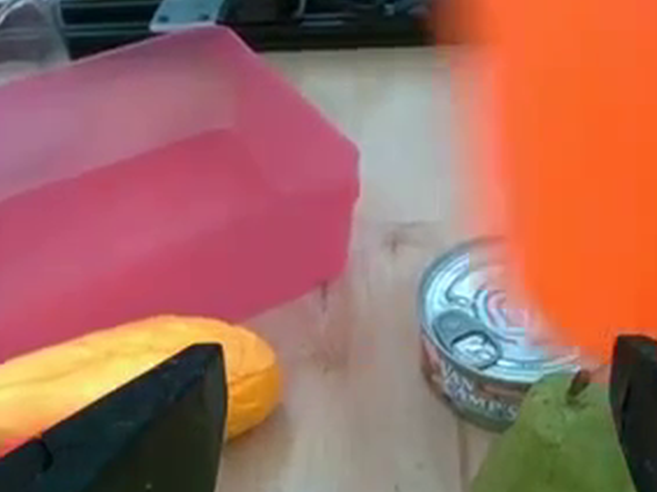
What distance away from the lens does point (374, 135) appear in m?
0.471

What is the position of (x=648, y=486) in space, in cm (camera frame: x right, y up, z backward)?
(4.0, -3.0, -9.4)

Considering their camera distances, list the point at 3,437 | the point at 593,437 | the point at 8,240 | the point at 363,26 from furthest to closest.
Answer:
the point at 363,26
the point at 8,240
the point at 3,437
the point at 593,437

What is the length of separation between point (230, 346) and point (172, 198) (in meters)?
0.169

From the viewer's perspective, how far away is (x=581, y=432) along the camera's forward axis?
0.657ft

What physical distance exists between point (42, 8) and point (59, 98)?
0.053 metres

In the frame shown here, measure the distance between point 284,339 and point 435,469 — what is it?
94mm

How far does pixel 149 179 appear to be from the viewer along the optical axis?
45.0 cm

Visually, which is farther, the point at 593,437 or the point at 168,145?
the point at 168,145

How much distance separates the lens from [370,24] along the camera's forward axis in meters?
0.548

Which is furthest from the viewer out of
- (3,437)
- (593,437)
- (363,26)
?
(363,26)

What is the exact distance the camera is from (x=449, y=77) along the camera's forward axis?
51.5cm

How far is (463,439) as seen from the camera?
11.88 inches

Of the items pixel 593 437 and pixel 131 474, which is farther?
pixel 593 437

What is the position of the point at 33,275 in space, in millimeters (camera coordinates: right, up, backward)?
(-153, -15, -395)

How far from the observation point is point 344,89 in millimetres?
516

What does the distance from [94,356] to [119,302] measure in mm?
33

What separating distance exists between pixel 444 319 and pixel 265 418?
0.281ft

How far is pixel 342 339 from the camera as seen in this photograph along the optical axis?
347 millimetres

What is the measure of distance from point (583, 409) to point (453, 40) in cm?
39.8

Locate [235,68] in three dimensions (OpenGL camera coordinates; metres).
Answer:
(-0.055, 0.106, -0.449)

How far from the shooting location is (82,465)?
69mm
